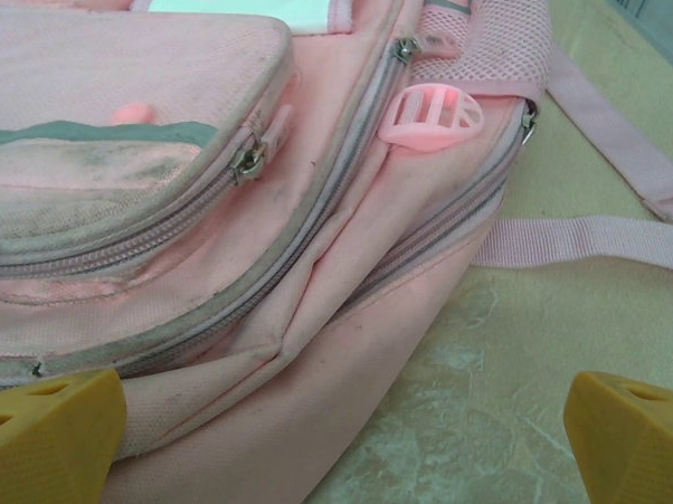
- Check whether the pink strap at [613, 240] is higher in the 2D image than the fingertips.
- Yes.
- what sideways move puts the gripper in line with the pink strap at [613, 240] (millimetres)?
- Right: 112 mm.
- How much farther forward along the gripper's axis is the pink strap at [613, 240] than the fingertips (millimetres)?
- 95 mm.
